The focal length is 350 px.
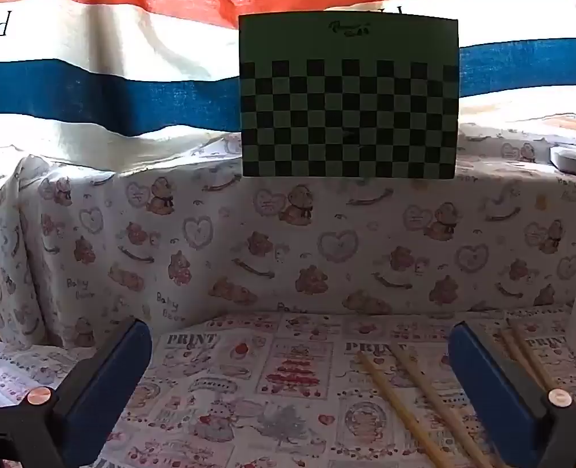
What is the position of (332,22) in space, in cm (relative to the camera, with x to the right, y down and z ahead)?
(3.2, -15.8, 22.6)

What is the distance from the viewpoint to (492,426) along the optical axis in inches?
2.73

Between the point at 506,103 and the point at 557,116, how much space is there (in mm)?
84

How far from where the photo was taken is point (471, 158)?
1.175 ft

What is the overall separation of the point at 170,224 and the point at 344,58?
8.65 inches

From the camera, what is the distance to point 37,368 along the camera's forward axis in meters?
0.251

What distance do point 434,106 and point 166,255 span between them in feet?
0.925

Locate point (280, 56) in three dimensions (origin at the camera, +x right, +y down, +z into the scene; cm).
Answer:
(-0.6, -13.3, 24.1)

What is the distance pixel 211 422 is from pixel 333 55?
27.6 centimetres

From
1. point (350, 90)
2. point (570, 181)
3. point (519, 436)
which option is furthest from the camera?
point (570, 181)

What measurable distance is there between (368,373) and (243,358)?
10.4cm

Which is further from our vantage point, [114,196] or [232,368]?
[114,196]

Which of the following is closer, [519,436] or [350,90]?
[519,436]

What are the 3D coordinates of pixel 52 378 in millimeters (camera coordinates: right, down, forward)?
(-211, 131, 243)

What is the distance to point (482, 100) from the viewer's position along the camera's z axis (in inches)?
14.11

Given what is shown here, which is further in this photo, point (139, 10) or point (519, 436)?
point (139, 10)

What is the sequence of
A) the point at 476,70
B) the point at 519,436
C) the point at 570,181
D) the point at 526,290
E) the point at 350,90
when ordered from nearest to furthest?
the point at 519,436 → the point at 350,90 → the point at 570,181 → the point at 526,290 → the point at 476,70

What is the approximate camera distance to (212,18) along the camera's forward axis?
28.9 centimetres

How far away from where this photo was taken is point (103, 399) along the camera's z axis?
0.075 metres

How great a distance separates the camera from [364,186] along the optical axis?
0.293m

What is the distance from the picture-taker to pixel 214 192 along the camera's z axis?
0.310 m

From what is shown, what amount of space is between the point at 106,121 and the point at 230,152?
13.9 centimetres

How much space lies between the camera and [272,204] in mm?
308
